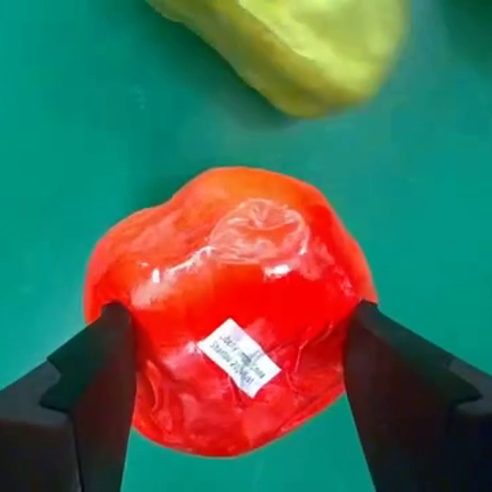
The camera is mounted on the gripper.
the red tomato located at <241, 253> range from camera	9 centimetres
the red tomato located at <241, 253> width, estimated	6 centimetres
